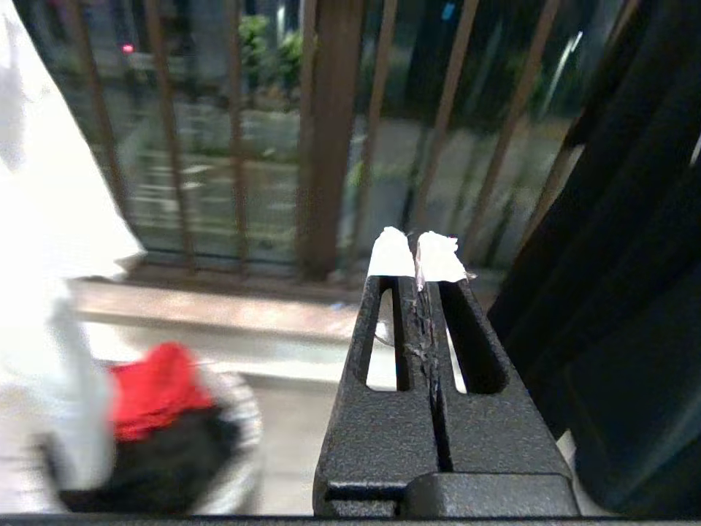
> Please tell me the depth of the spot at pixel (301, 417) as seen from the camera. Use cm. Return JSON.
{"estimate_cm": 117.0}
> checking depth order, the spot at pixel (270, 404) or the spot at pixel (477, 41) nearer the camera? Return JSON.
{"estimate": "spot at pixel (477, 41)"}
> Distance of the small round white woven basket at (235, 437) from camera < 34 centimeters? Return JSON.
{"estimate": false}
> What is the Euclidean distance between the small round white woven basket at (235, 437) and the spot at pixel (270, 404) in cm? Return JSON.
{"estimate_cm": 35.9}
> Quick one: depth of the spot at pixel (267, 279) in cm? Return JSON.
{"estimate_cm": 110.4}
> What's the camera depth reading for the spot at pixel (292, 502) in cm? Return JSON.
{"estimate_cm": 104.4}
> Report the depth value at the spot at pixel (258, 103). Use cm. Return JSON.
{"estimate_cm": 87.3}
